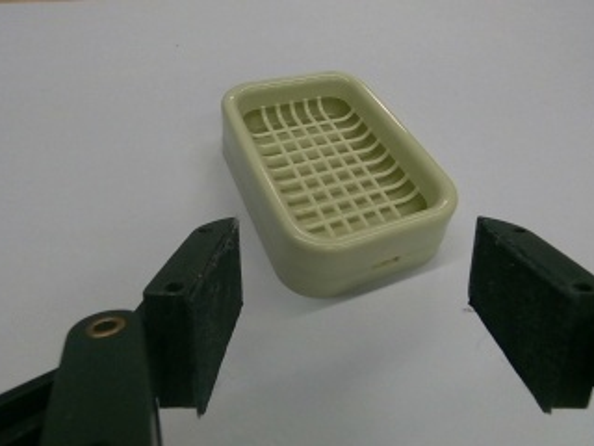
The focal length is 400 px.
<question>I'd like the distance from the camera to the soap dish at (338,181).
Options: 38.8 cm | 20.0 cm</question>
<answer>20.0 cm</answer>
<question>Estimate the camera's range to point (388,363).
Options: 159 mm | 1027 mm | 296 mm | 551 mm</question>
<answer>159 mm</answer>
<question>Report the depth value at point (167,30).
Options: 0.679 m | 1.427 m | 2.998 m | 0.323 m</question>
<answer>0.323 m</answer>
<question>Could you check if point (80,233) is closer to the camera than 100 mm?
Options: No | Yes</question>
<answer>No</answer>
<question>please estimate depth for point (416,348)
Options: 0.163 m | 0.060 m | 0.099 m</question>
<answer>0.163 m</answer>
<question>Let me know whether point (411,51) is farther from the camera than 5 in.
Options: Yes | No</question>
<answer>Yes</answer>
